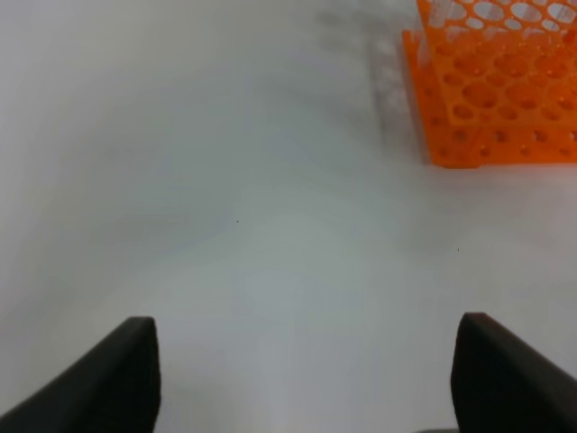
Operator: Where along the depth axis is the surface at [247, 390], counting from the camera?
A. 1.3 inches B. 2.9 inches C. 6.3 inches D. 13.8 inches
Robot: D.
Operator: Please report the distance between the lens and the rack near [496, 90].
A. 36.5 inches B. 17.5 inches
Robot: B.
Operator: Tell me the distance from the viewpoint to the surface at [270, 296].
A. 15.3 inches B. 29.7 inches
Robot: A.
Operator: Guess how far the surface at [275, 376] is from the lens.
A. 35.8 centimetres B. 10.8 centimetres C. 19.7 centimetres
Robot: A.
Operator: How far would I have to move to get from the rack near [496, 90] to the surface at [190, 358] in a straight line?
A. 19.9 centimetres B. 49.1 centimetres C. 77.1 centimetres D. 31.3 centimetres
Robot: D.
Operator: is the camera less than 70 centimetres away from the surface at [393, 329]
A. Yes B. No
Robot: A.
